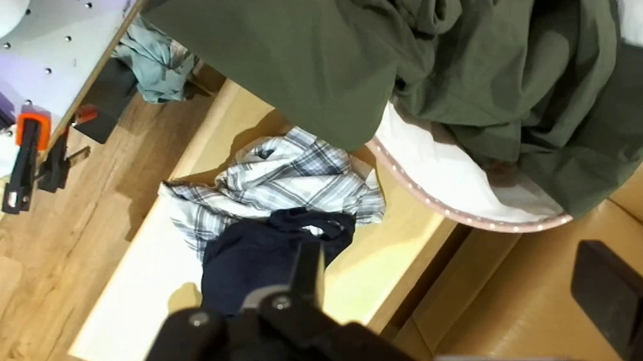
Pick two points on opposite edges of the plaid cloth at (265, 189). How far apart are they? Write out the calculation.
True span ≈ 33.2 cm
Edges: (170, 210), (353, 171)
Span in the image = √((353 - 170)² + (210 - 171)²) = 187 px
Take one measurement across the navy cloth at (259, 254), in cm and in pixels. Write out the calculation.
True span ≈ 28.8 cm
Edges: (201, 286), (339, 212)
Span in the image = √((339 - 201)² + (286 - 212)²) = 157 px
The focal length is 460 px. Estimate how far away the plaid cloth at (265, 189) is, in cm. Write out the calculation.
Distance = focal length · true span / span in the image = 460 · 33.2 / 187 = 81.7 cm
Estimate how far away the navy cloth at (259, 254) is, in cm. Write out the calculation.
Distance = focal length · true span / span in the image = 460 · 28.8 / 157 = 84.4 cm
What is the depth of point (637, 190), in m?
1.05
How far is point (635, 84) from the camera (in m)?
0.47
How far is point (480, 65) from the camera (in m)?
0.45
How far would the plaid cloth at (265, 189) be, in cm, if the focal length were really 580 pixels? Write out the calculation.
Distance = focal length · true span / span in the image = 580 · 33.2 / 187 = 103.0 cm
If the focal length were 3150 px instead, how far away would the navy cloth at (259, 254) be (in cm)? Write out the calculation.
Distance = focal length · true span / span in the image = 3150 · 28.8 / 157 = 577.8 cm
